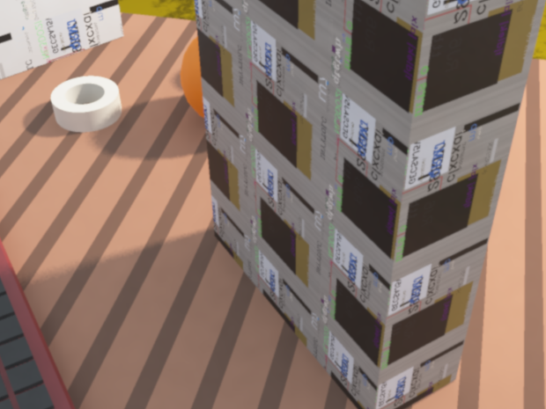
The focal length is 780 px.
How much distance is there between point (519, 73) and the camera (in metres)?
0.305

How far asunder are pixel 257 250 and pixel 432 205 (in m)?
0.166

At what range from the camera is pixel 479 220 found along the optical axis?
35.2cm

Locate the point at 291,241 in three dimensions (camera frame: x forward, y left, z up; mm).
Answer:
(421, -10, -20)

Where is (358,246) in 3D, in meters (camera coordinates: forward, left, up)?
(0.356, -0.039, -0.019)

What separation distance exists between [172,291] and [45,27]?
0.319 m

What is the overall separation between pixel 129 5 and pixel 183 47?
85.99 inches

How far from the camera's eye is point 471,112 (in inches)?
11.90

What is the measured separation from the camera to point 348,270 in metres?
0.373

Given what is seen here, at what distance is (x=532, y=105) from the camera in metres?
0.650

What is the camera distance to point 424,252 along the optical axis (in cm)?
34.2

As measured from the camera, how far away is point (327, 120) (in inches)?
13.40

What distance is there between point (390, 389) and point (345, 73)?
175 millimetres

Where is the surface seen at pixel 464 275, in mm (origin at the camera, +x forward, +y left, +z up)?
(374, -93, -34)

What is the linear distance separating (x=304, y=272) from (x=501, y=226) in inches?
7.25

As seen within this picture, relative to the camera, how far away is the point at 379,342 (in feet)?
1.217

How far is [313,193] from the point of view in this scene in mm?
378
